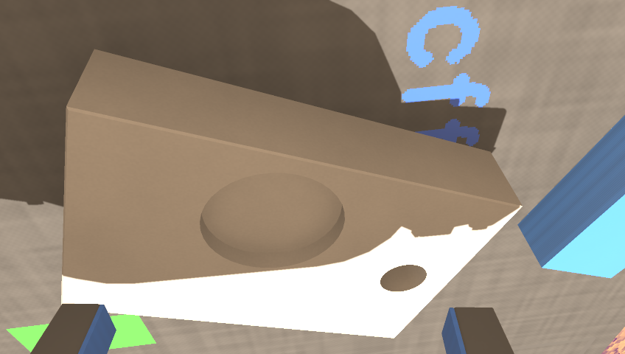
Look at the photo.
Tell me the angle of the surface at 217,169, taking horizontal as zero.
0 degrees
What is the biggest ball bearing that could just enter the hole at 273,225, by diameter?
1.6 inches
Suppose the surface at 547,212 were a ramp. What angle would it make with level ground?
90 degrees
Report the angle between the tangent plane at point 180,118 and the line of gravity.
0 degrees
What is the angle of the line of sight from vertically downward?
44 degrees
